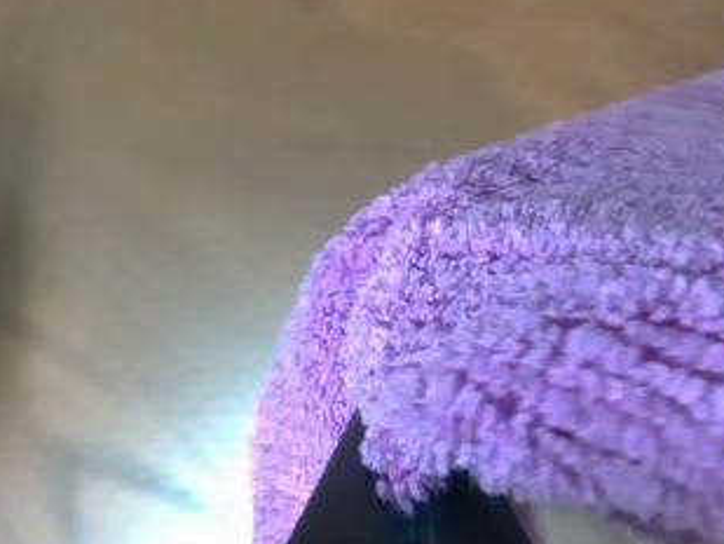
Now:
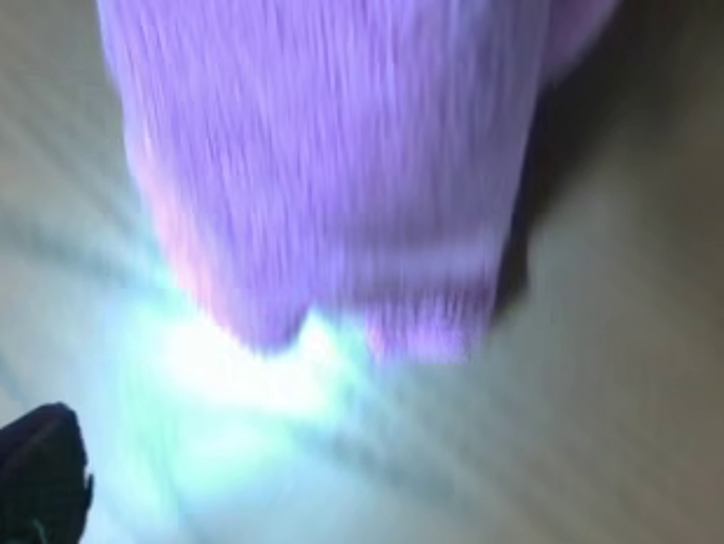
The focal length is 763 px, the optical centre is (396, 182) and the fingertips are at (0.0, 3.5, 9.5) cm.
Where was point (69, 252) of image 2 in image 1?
[158, 484]
